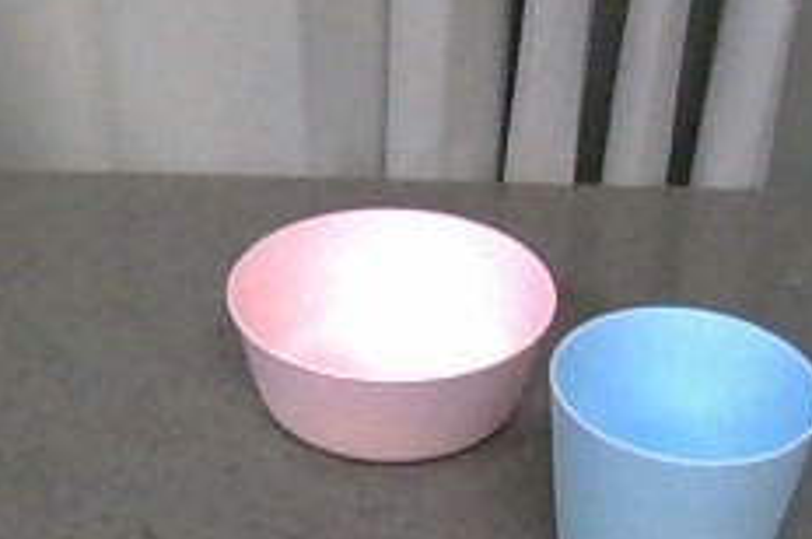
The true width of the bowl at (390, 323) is 4 inches.
